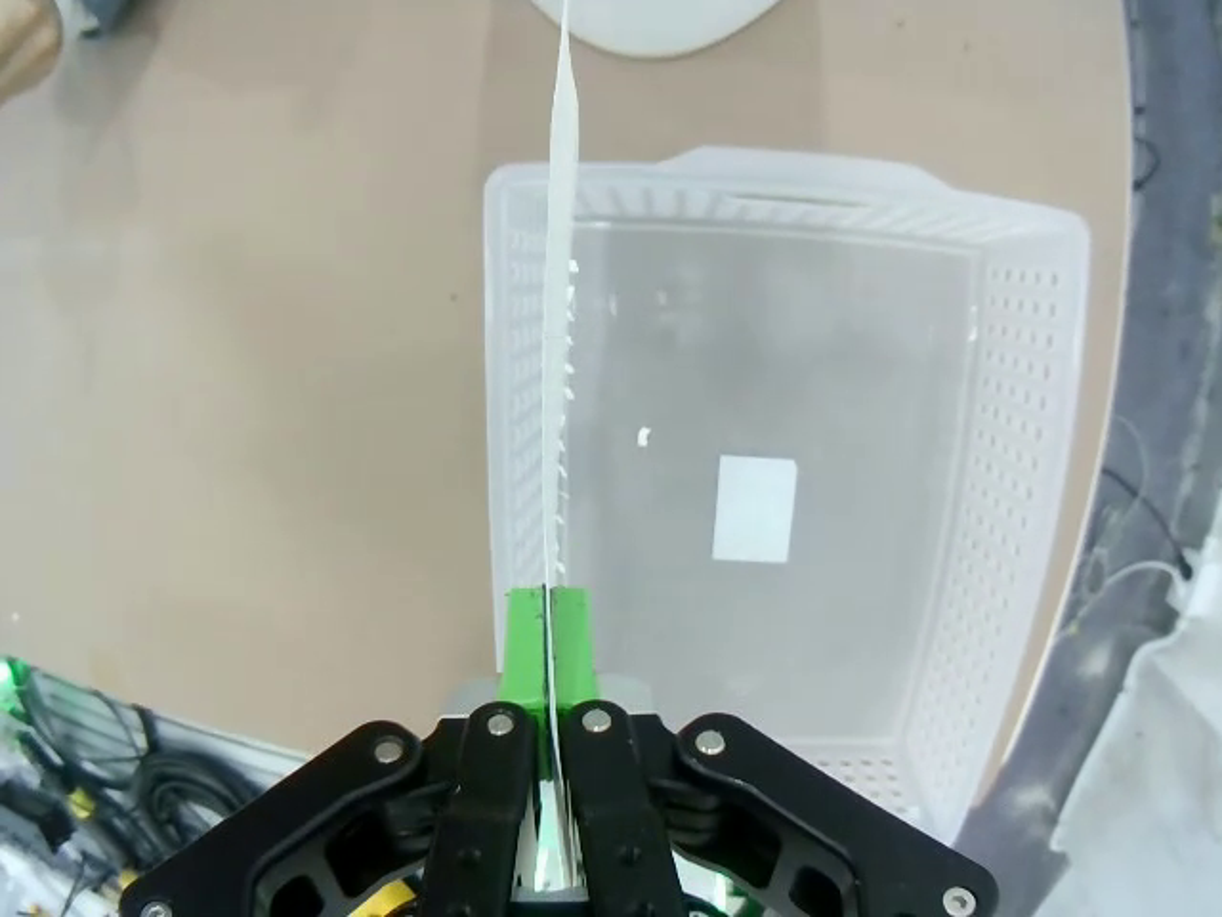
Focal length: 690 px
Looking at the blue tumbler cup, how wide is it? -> Not found.
Before I do anything, I need to know how wide the small white label is. -> Approximately 35 mm.
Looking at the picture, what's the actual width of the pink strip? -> Not in this picture.
